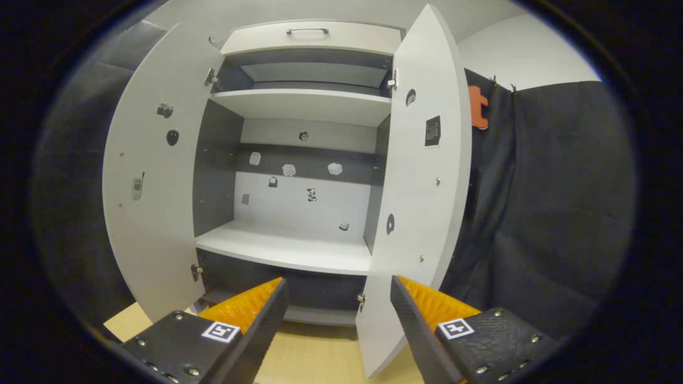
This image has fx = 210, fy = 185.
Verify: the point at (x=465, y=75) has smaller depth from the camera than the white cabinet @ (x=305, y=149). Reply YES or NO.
YES
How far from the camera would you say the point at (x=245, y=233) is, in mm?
approximately 594 mm
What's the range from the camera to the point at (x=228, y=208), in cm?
approximately 64.5 cm
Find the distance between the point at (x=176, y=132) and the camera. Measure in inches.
approximately 12.0 in
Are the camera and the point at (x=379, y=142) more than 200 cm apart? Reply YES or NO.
NO
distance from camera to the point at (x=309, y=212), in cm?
approximately 71.6 cm
